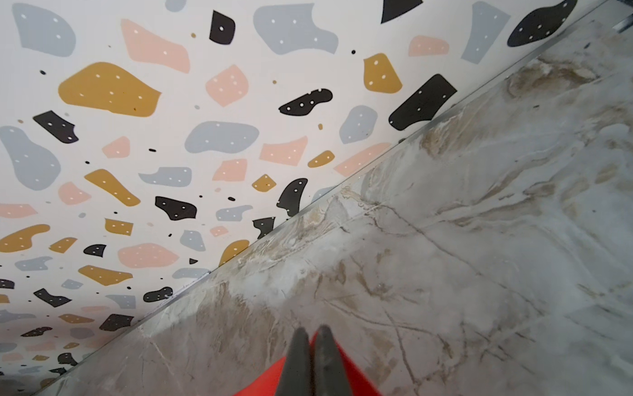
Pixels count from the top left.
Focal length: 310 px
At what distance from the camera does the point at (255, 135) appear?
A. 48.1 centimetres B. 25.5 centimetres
B
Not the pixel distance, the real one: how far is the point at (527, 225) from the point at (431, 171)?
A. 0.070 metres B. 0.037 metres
A
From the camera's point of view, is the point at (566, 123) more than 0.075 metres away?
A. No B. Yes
B
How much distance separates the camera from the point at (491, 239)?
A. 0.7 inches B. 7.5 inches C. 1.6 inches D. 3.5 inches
B
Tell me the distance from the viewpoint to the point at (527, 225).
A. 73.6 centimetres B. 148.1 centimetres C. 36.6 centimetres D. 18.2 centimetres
D
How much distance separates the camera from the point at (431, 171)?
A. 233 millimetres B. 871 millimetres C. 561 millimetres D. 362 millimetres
A
